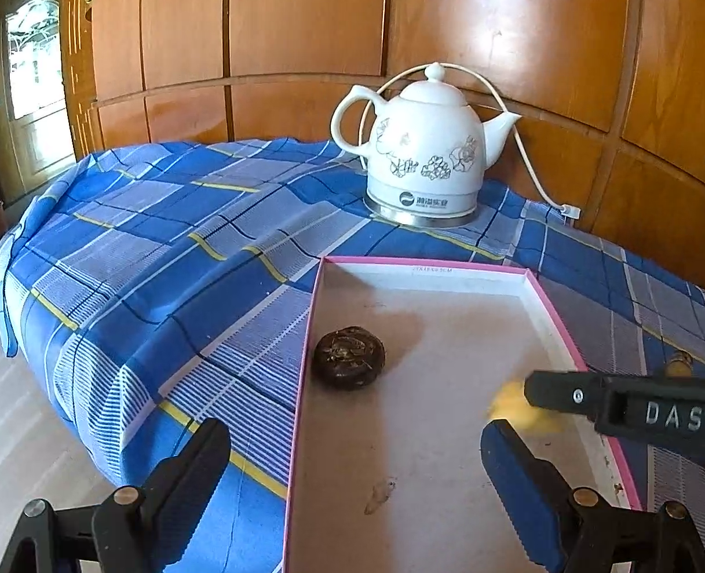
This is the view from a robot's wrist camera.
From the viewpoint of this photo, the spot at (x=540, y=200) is 0.51 m away.
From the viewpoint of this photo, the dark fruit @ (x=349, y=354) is 0.21 m away.
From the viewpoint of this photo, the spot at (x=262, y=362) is 0.24 m away.
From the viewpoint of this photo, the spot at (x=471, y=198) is 0.42 m away.
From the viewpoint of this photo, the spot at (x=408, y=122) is 0.37 m away.
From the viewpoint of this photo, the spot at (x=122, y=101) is 0.87 m away.
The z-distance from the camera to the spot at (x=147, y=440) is 0.18 m.
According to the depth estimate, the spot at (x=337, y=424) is 0.20 m from the camera.
